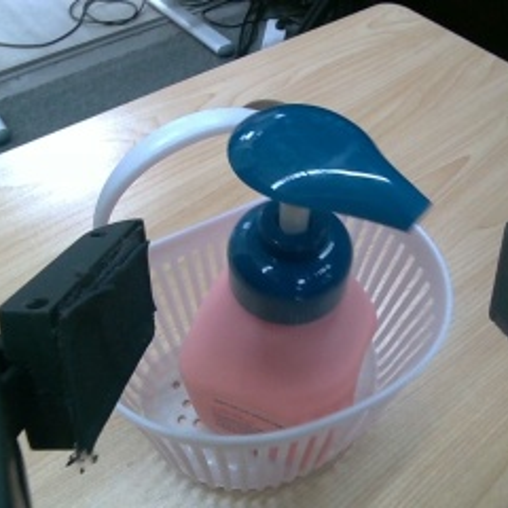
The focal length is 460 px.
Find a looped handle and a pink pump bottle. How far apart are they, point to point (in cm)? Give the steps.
Looped handle: pixel (206, 123), depth ≈ 15.1 cm
Pink pump bottle: pixel (276, 343), depth ≈ 14.3 cm
Difference across the image ≈ 7.5 cm
Depth difference = 15.1 - 14.3 = 0.8 cm
Distance = √(difference across the image² + depth difference²) = √(7.5² + 0.8²) = 7.5 cm
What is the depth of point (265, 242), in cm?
13.0
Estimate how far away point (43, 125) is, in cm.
130.6
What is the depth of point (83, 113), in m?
1.35
